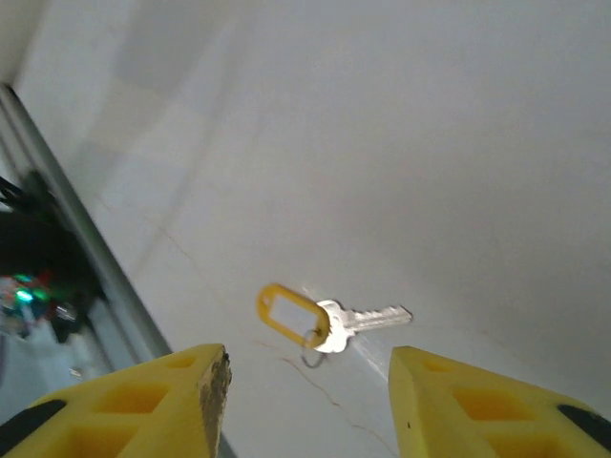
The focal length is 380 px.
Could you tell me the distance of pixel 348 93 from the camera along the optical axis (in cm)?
19.4

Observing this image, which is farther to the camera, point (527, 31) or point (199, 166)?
point (199, 166)

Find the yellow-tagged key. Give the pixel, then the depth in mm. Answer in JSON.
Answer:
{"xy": [332, 323], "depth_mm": 183}

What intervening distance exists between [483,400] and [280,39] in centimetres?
21.8

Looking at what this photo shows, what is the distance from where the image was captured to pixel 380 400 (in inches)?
6.53

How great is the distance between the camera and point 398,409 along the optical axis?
3.39 inches

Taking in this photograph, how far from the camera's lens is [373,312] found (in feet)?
0.57

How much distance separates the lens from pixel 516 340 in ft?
0.46

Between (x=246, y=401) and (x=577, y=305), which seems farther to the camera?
(x=246, y=401)

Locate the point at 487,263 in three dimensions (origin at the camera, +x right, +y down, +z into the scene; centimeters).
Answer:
(7.3, 1.4, 14.9)

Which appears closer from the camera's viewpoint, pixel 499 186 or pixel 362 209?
pixel 499 186

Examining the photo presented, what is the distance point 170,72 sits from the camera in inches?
11.24

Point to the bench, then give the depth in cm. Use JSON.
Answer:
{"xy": [430, 143], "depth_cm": 16.8}

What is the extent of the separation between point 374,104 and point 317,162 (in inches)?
1.62

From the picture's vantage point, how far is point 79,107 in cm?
36.4

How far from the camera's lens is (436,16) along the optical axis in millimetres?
172

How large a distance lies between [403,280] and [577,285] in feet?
0.21

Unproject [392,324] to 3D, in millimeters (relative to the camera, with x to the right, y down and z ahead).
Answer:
(40, 43, 167)

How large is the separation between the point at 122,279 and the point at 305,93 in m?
0.20
